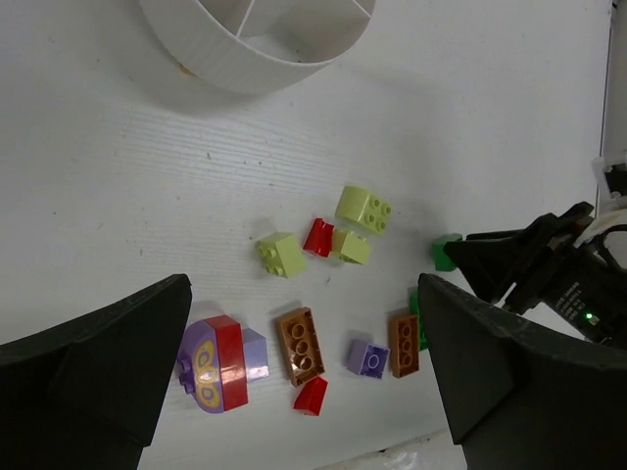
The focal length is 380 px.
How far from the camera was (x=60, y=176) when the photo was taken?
24.5 cm

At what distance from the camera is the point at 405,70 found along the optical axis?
40.4 centimetres

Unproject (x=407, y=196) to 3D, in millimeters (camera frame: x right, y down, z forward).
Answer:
(98, -48, 413)

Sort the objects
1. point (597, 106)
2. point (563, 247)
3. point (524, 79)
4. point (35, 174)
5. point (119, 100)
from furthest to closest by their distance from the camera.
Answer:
point (597, 106), point (524, 79), point (563, 247), point (119, 100), point (35, 174)

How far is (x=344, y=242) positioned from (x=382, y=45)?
0.210 metres

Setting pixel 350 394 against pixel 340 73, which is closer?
pixel 340 73

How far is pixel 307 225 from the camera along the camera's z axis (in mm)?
347

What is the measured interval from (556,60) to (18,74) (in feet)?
2.187

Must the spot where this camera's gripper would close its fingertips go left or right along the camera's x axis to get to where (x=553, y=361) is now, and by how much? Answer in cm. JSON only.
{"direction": "right", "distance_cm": 4.6}

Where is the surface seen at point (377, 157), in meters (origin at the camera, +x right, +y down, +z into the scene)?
(0.062, -0.084, 0.388)

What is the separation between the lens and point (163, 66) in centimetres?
27.5

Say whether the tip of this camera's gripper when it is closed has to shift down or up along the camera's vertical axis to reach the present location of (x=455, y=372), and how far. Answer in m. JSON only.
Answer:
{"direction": "down", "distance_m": 0.022}

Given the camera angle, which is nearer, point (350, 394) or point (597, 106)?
point (350, 394)

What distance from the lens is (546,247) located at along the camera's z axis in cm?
30.8

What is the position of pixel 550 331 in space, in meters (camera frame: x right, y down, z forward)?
(0.054, 0.021, 0.087)

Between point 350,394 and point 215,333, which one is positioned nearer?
point 215,333

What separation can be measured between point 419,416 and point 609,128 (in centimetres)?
63.5

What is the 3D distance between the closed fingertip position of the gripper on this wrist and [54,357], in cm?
8.8

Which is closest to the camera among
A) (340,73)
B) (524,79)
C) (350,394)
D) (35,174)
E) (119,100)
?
(35,174)

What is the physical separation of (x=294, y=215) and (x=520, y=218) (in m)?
0.364

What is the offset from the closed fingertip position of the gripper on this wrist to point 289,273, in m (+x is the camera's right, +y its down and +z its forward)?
(-0.015, 0.010, 0.155)

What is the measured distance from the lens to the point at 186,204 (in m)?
0.289

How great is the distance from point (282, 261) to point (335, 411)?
0.570ft

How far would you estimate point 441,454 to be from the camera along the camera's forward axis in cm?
45.9

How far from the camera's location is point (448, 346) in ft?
0.383

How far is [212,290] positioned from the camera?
0.992ft

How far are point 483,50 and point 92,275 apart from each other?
1.629 ft
